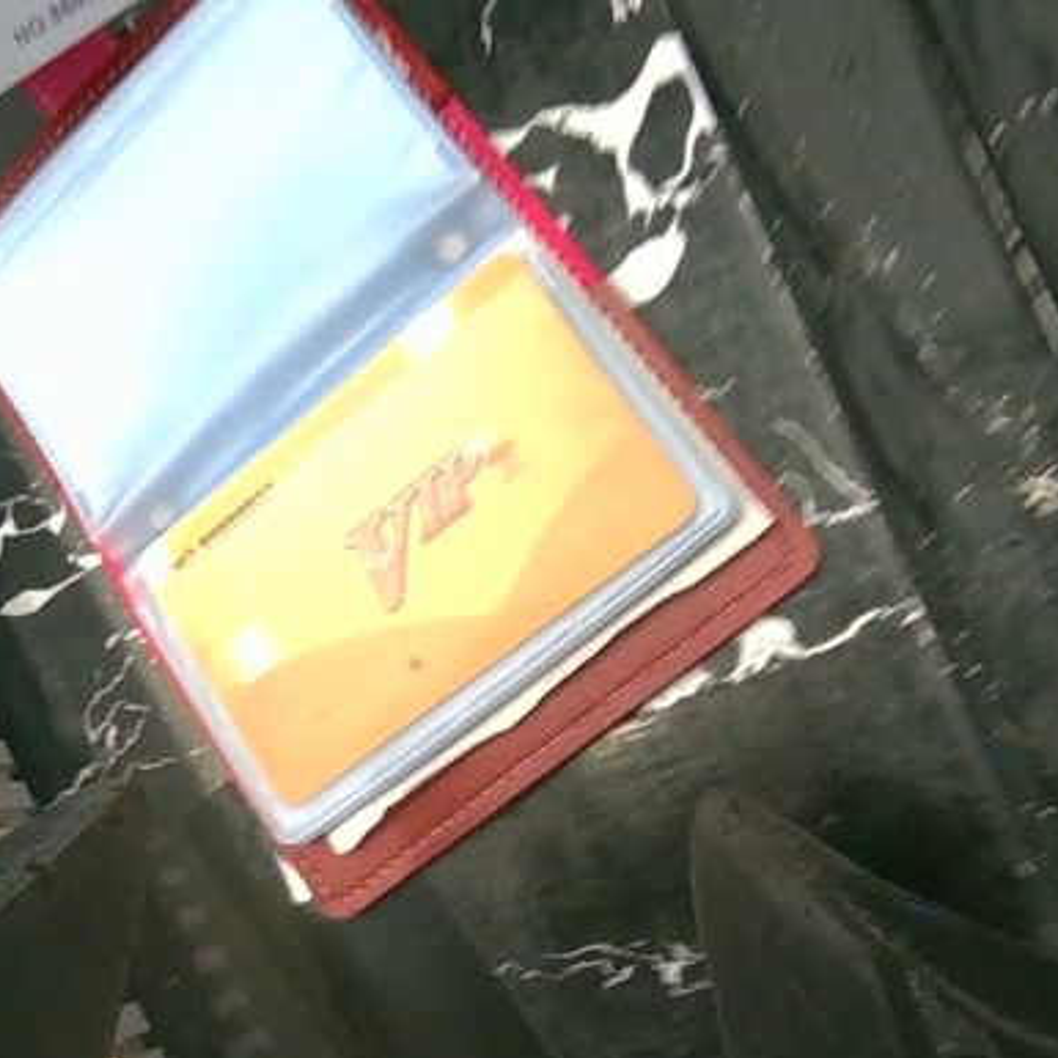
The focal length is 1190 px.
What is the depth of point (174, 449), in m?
0.213
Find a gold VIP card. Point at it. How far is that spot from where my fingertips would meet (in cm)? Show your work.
Where the fingertips would meet: pixel (412, 812), depth ≈ 14.9 cm
Gold VIP card: pixel (474, 482), depth ≈ 19.3 cm
Forward = object depth - fingertip depth = 19.3 - 14.9 = 4.4 cm
Right of the fingertips ≈ 0.9 cm
Down from the fingertips ≈ -4.8 cm
Total distance = sqrt(forward^2 + right^2 + down^2) = sqrt(4.4^2 + 0.9^2 + (-4.8)^2) = 6.6 cm
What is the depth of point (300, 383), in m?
0.205
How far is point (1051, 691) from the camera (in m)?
0.182
